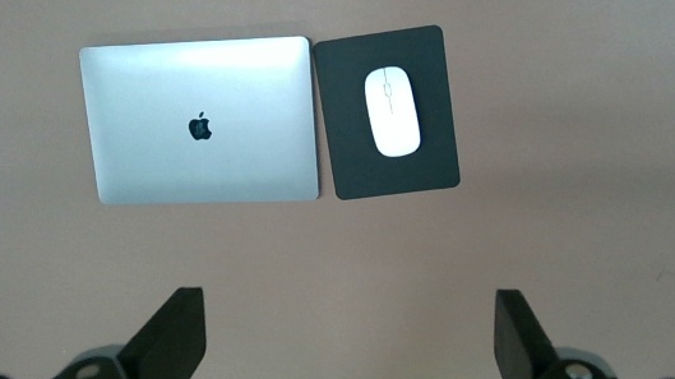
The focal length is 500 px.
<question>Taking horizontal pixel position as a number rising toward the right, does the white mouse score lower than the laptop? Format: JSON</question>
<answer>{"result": "no"}</answer>
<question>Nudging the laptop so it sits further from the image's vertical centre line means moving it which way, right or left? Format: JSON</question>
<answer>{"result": "left"}</answer>
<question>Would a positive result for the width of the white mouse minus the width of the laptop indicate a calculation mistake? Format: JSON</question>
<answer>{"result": "yes"}</answer>
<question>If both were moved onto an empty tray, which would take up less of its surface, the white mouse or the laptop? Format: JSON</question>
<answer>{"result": "the white mouse"}</answer>
